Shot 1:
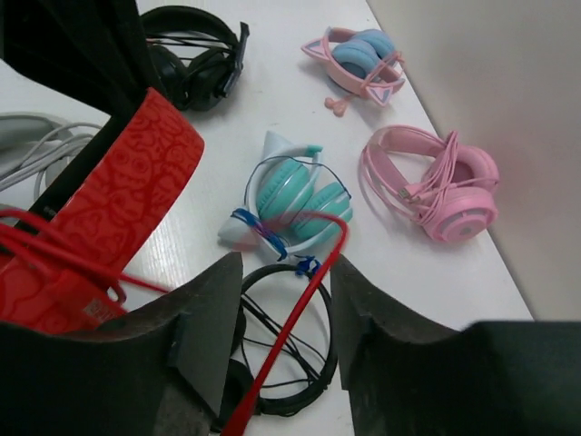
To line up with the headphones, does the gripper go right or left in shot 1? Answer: right
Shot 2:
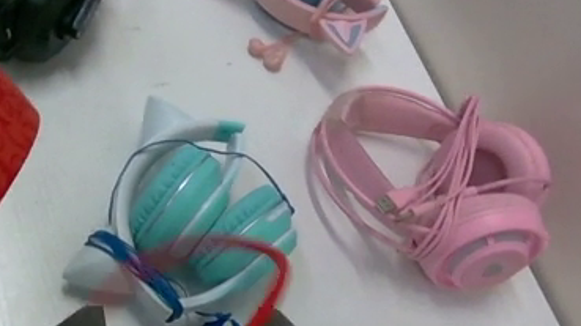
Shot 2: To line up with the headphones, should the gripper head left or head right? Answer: right
